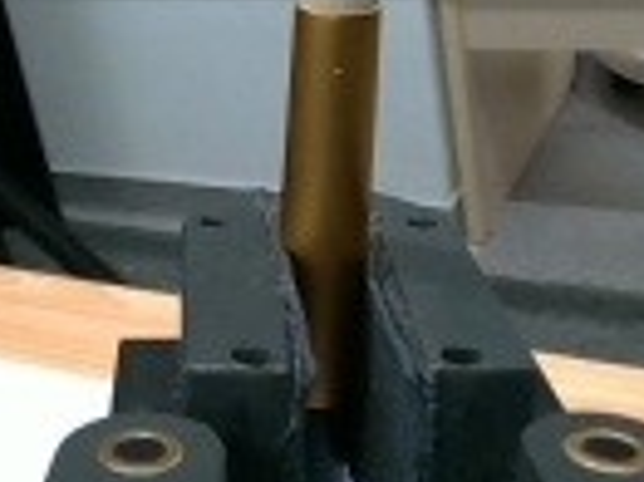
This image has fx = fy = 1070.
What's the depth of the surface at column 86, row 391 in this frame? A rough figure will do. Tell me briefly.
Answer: Somewhere near 50 cm.
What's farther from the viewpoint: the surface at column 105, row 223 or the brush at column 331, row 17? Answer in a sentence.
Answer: That's the surface at column 105, row 223.
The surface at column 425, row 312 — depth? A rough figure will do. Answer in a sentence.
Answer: It's about 9 cm away.
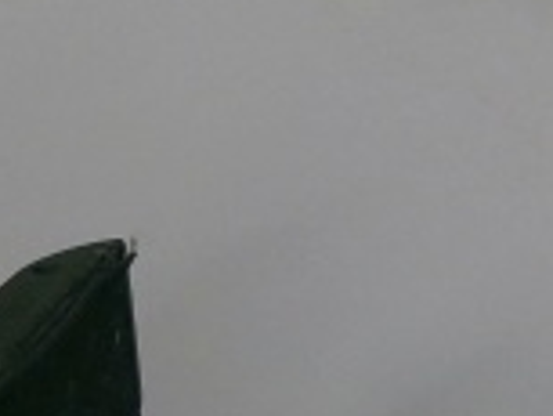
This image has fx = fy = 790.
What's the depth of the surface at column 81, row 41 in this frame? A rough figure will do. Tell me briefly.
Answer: Somewhere near 30 cm.
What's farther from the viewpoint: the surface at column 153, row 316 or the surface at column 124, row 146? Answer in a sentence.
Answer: That's the surface at column 124, row 146.
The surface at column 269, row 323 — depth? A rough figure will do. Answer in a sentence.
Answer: It's about 21 cm away.
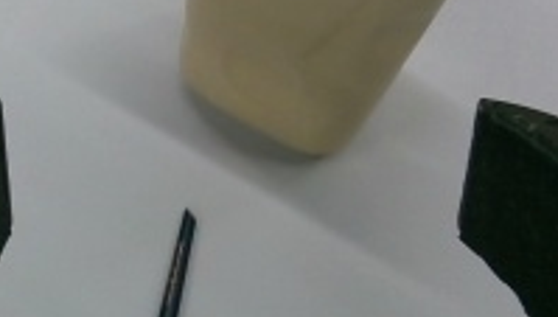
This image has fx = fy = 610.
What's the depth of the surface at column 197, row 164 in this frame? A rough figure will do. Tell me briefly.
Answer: Somewhere near 24 cm.
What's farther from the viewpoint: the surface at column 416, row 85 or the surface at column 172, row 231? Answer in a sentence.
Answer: That's the surface at column 416, row 85.
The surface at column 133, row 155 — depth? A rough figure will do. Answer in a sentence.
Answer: It's about 24 cm away.
